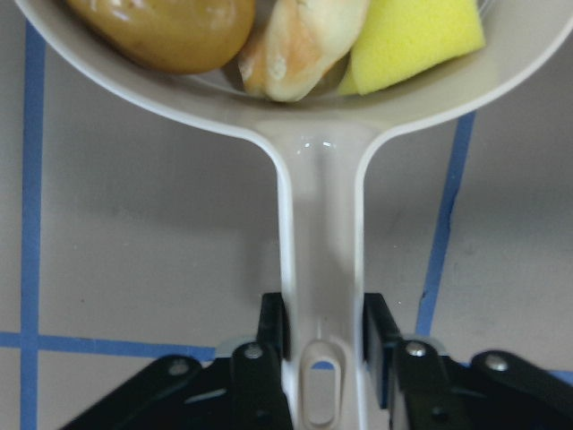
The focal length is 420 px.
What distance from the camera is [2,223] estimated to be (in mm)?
230

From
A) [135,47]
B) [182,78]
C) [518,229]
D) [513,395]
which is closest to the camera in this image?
[513,395]

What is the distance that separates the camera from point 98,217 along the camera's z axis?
235mm

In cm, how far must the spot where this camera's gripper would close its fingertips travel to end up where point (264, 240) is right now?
9.4

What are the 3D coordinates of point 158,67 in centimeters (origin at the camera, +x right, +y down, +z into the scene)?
(-5.9, -6.3, 18.1)

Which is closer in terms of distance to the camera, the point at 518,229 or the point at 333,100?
the point at 333,100

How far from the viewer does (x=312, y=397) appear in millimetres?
253

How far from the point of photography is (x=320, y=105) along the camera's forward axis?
0.199 metres

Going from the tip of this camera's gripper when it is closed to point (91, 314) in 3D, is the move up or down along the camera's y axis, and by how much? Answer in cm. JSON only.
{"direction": "down", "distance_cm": 2.0}

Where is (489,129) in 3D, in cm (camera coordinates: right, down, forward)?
(11.6, -5.0, 24.7)

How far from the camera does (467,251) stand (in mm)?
260

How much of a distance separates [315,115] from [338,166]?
0.111 ft

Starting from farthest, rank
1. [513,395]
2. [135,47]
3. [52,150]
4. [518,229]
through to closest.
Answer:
[518,229] → [52,150] → [135,47] → [513,395]

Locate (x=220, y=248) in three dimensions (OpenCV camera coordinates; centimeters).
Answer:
(-4.3, 2.0, 24.4)

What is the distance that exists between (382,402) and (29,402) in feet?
0.757

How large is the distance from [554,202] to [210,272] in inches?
8.49

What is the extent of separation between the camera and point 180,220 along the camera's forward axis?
239mm

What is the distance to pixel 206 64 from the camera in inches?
7.28

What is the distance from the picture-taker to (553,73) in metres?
0.245

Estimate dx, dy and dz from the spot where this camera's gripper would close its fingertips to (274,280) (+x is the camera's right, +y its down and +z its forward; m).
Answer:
(-0.023, 0.001, 0.092)

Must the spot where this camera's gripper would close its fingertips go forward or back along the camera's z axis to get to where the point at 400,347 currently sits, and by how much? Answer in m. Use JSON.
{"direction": "back", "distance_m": 0.046}

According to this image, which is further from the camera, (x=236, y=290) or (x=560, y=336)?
(x=560, y=336)

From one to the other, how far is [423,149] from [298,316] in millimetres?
139

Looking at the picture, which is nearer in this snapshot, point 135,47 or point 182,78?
point 135,47

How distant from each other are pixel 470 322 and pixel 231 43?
21.9 centimetres

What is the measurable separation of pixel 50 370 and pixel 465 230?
0.263 metres

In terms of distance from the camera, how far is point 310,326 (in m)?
0.156
